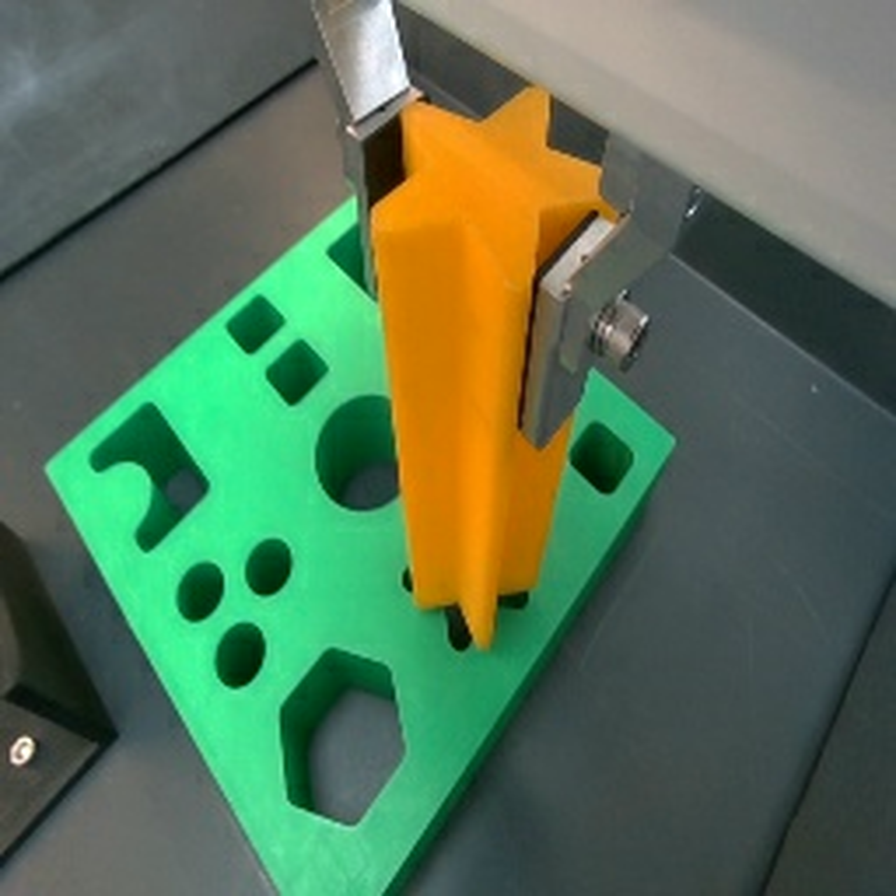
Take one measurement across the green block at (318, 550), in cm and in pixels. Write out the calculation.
Real size ≈ 23.8 cm
Edge pixels: (112, 410), (523, 690)
Size in the image = √((523 - 112)² + (690 - 410)²) = 497 px
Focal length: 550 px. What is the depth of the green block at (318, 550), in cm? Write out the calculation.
Distance = focal length × real size / size in the image = 550 × 23.8 / 497 = 26.3 cm
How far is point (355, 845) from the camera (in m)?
0.206
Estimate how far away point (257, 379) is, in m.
0.299
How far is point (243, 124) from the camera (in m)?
0.479
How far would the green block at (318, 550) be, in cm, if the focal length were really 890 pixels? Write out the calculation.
Distance = focal length × real size / size in the image = 890 × 23.8 / 497 = 42.6 cm
